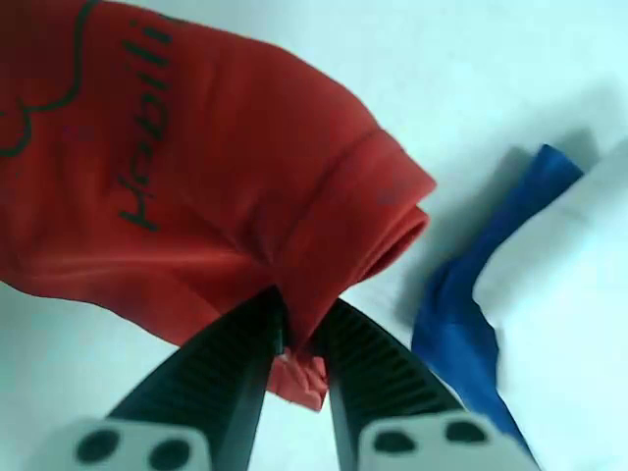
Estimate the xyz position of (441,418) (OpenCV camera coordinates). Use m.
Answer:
(0.021, 0.032, 0.079)

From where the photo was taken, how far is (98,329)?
227mm

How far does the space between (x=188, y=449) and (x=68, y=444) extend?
0.74 inches

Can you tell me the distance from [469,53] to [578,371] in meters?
0.149

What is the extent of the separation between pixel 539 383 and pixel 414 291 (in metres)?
0.072

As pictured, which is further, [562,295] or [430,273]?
[430,273]

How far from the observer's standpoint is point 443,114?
21.4 cm

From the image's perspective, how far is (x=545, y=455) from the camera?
20.2 cm

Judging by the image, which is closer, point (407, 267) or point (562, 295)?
point (562, 295)

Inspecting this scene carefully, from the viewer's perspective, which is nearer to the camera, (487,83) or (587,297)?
(587,297)

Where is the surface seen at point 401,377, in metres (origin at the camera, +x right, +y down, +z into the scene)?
(0.017, 0.031, 0.096)

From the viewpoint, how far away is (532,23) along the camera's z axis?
8.19 inches

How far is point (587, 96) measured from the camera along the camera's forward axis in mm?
218

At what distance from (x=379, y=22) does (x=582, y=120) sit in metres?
0.112

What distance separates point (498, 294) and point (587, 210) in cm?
5.2

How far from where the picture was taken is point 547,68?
0.699 ft

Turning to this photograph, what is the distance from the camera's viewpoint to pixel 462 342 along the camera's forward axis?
208mm

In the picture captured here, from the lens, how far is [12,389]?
231 millimetres

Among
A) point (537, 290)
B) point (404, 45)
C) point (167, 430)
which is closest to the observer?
point (167, 430)

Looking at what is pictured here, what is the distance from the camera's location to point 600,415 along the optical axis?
0.193 metres

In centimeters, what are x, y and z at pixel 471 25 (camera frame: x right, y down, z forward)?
(6.8, -9.8, 20.6)

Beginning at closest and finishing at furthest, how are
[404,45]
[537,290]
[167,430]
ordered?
[167,430]
[537,290]
[404,45]

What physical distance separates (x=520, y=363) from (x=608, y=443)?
67 mm
